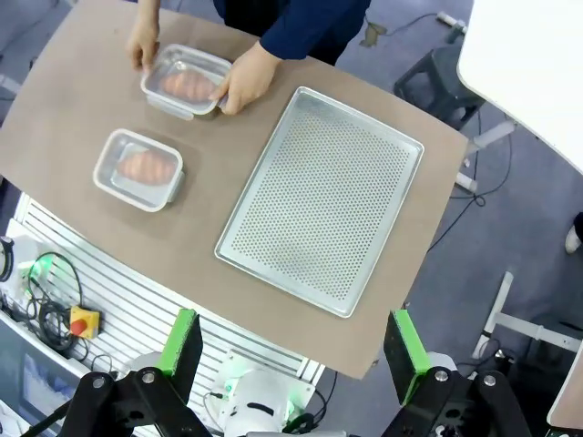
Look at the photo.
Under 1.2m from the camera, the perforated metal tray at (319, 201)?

Yep.

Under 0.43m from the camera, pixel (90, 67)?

Nope.

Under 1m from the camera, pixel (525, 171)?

Nope.

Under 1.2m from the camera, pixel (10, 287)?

Yep.

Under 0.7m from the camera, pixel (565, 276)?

Nope.

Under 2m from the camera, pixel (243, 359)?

Yep.

